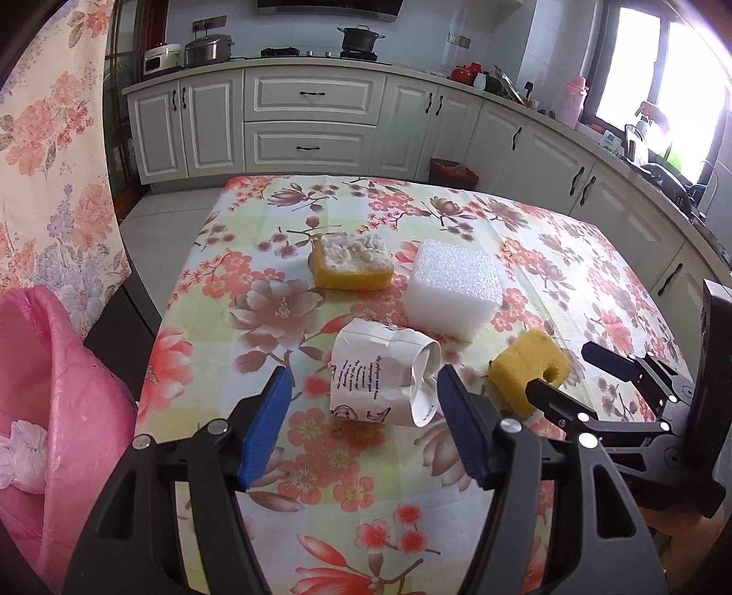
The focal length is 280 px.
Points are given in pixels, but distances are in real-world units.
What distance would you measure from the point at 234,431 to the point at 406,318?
17.3 centimetres

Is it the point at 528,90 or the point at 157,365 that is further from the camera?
the point at 528,90

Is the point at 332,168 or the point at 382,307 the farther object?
the point at 332,168

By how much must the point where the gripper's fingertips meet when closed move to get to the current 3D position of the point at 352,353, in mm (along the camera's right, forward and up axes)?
(-6, 29, 5)

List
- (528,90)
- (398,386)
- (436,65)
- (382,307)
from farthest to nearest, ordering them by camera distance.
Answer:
(436,65) > (528,90) > (382,307) > (398,386)

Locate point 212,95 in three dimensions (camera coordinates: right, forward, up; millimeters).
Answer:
(-787, 1016, 1072)

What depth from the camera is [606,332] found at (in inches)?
10.33

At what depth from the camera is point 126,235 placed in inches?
43.83

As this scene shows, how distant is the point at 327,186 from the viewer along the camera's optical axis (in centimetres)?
36.0

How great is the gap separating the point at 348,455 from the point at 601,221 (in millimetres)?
1026

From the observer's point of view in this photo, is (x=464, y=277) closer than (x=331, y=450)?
No

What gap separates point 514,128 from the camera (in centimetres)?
103.2

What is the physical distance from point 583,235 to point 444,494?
570mm

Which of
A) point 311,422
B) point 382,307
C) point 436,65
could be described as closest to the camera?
point 311,422

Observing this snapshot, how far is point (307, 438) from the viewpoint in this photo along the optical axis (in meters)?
0.16

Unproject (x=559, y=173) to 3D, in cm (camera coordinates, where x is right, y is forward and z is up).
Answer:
(76.5, 82.7, 50.3)

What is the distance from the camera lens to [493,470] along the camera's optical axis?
0.200 ft

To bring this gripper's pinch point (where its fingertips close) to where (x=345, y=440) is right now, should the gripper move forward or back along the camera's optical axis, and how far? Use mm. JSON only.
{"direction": "forward", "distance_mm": 31}

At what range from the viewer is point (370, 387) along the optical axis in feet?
0.47

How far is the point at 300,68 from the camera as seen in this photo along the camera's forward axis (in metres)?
1.02

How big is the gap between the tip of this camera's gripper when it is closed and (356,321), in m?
0.06

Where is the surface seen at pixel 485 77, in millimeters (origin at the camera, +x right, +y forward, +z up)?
(702, 1137, 1303)

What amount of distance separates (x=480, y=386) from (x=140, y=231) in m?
1.67

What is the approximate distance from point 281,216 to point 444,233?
19.3 centimetres

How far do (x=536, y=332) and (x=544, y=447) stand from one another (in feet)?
0.53

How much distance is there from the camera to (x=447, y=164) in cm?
145.2

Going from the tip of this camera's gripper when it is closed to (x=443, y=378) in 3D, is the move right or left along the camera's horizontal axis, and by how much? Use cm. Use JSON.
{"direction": "right", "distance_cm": 3.4}
